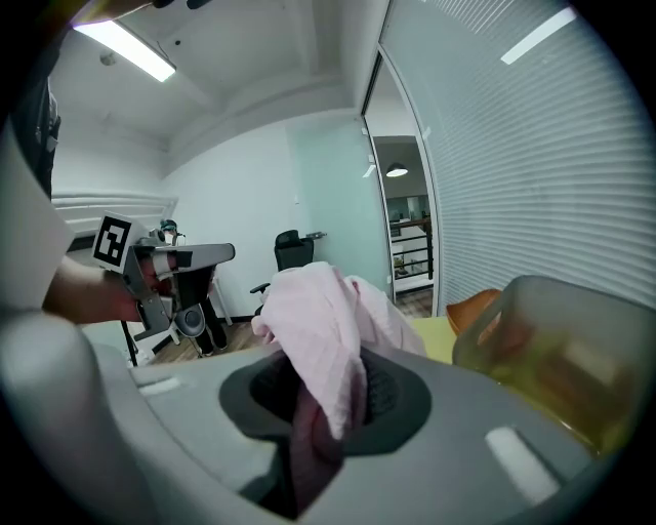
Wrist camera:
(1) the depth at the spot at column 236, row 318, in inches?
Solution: 86.4 in
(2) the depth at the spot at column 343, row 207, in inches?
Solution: 68.0 in
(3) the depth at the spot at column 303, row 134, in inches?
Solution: 61.3 in
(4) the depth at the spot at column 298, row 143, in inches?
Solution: 62.4 in
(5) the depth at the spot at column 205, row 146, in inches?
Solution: 64.1 in
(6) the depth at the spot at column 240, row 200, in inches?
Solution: 70.3 in
